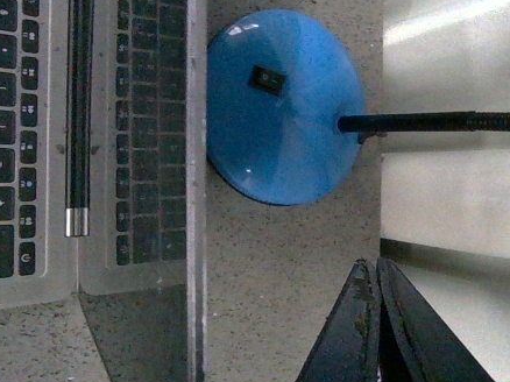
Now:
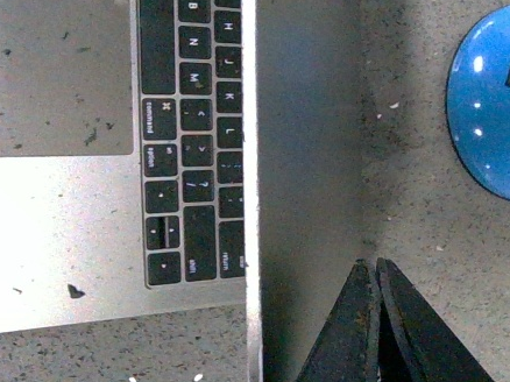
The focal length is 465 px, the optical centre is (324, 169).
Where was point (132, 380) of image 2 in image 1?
out of view
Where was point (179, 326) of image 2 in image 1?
out of view
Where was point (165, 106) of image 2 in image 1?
out of view
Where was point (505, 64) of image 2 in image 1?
[248, 65]
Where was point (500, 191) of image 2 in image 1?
[253, 194]
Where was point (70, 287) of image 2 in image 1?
out of view
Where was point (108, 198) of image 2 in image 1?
out of view
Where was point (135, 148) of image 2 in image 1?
out of view
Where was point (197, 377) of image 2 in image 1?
out of view
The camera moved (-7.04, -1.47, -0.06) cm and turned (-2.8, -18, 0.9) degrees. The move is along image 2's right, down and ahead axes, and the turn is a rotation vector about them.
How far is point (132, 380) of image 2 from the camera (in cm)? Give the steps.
Same point in image 1: out of view, so can't triangulate
Depth by eye ≈ 24.8 cm
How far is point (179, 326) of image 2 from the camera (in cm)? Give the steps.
Same point in image 1: out of view, so can't triangulate
Depth by eye ≈ 25.6 cm
